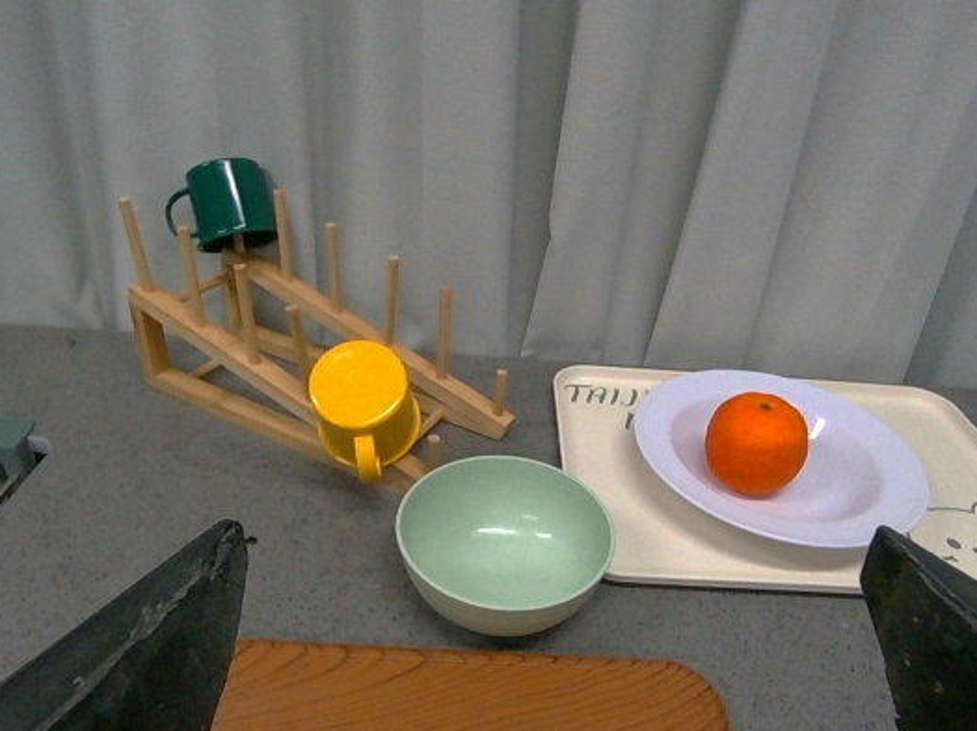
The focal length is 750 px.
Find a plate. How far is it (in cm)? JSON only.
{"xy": [862, 480], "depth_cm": 60.6}
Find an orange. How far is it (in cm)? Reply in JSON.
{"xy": [754, 443], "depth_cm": 54.2}
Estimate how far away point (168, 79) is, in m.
0.626
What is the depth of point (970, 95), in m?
0.604
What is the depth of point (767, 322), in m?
0.731
